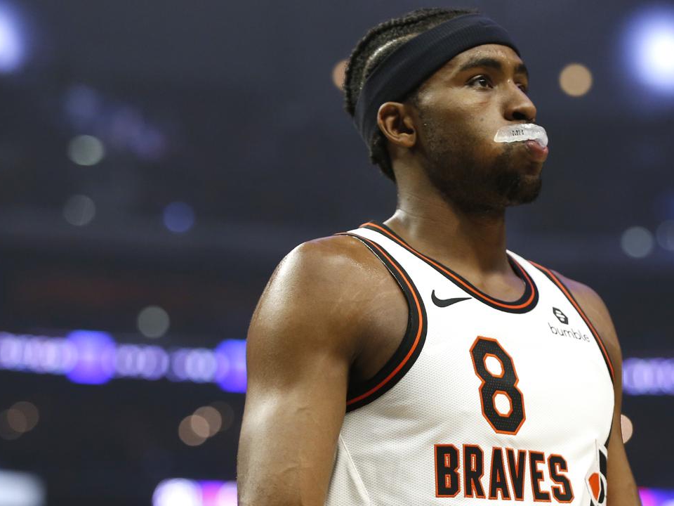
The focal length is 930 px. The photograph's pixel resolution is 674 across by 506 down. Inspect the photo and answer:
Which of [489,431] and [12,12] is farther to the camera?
[12,12]

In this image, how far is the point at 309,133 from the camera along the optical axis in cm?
1441

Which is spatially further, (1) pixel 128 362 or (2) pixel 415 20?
(1) pixel 128 362

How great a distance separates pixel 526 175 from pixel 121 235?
13994 mm

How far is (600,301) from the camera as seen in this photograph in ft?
7.55

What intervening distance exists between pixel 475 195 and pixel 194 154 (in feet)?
42.6

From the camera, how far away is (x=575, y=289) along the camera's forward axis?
7.65 feet

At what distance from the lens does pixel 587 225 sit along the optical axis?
15.6 meters

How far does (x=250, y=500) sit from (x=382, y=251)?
609mm

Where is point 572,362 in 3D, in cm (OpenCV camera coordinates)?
(50, 24, 200)

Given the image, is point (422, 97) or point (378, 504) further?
point (422, 97)

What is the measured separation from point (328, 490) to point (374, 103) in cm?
99

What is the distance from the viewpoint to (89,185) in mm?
14980

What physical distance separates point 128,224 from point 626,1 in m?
8.43

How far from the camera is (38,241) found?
15191 mm

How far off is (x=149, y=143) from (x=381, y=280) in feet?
43.6

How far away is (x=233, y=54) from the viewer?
13448 millimetres

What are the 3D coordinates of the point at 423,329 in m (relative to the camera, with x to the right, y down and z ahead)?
(0.17, 0.15, 1.82)

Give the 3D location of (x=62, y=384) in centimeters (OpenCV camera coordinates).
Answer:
(-453, 216, 1537)

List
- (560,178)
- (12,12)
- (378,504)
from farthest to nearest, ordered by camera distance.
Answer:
(560,178) → (12,12) → (378,504)

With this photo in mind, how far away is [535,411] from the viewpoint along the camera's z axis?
6.11 ft

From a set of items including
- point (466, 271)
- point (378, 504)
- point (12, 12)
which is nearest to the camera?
point (378, 504)

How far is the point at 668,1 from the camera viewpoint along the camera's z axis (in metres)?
12.4
